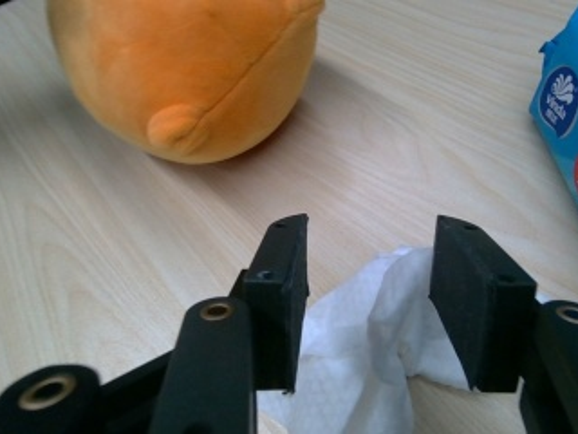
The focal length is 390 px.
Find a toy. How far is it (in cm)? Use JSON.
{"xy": [186, 67], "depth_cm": 16.9}
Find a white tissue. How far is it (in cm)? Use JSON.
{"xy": [376, 340], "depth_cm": 12.3}
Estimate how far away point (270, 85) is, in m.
0.190
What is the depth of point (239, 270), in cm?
18.5
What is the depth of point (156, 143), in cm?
18.5
